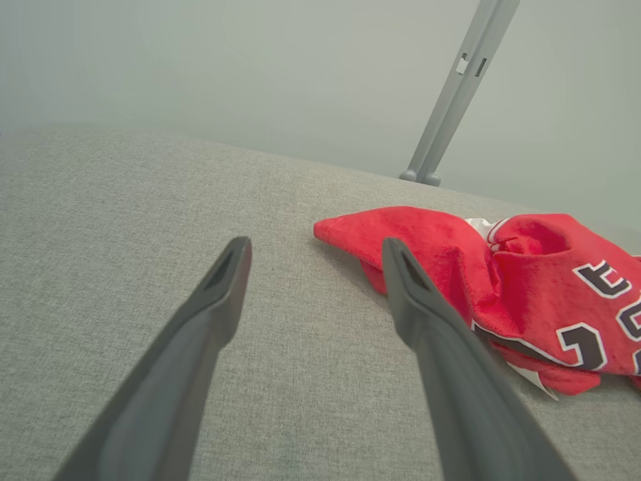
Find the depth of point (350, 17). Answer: about 54.0cm
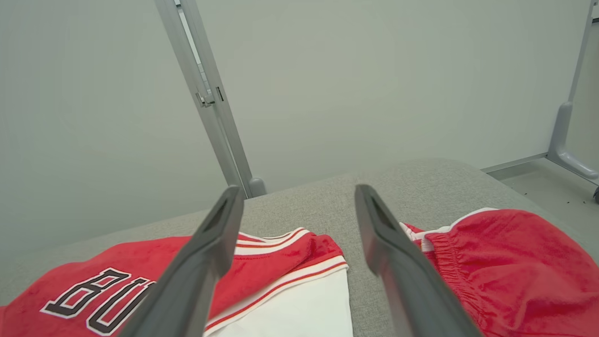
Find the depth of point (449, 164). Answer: about 42.2cm
